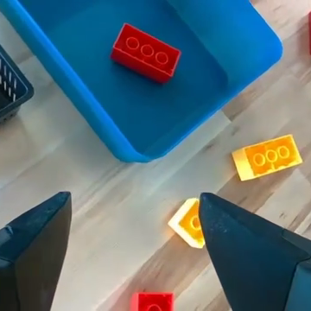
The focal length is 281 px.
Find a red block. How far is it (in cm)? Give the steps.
Pixel: (145, 52)
Opposite edges: (115, 39), (175, 69)
Size in the image = √((175 − 115)² + (69 − 39)²) = 67 px
Real size ≈ 6.6 cm
Depth = focal length × real size / size in the image = 281 × 6.6 / 67 = 27.7 cm
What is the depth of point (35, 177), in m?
0.254
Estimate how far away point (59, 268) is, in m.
0.091
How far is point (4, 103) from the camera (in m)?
0.258
